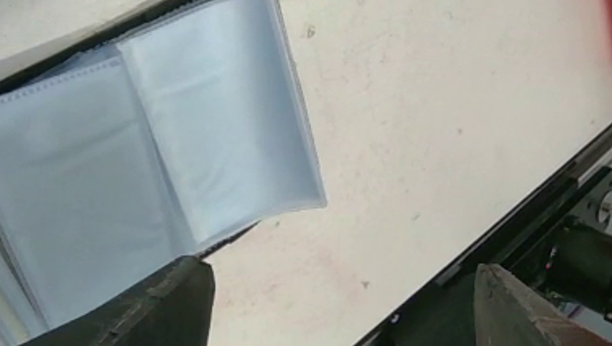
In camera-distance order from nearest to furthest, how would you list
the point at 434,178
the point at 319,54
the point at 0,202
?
the point at 0,202 < the point at 319,54 < the point at 434,178

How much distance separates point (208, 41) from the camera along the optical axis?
10.12 inches

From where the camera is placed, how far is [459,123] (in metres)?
0.41

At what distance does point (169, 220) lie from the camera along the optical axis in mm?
267

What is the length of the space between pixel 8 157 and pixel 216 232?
0.10 m

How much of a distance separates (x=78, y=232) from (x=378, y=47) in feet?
0.55

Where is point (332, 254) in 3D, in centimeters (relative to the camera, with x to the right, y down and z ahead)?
(1.5, 4.3, 36.7)

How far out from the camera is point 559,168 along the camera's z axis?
1.763 ft

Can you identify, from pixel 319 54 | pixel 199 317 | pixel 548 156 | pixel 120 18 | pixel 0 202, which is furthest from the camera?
pixel 548 156

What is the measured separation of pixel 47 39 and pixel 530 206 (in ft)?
1.30

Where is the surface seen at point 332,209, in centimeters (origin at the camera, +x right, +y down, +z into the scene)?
(1.4, 1.9, 35.5)

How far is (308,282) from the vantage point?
0.36 meters

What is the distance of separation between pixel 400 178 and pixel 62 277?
7.88 inches

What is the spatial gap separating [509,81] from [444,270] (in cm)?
13.1

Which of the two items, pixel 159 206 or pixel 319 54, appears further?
pixel 319 54

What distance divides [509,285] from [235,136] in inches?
6.67

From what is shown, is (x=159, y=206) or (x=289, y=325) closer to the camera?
(x=159, y=206)

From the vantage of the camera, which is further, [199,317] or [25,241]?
[25,241]

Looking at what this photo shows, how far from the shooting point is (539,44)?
45.0 centimetres

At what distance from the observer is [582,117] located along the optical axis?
0.53m

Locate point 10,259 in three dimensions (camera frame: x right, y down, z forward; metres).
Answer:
(-0.094, 0.028, 0.231)

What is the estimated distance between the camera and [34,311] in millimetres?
243

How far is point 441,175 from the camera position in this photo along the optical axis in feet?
1.36
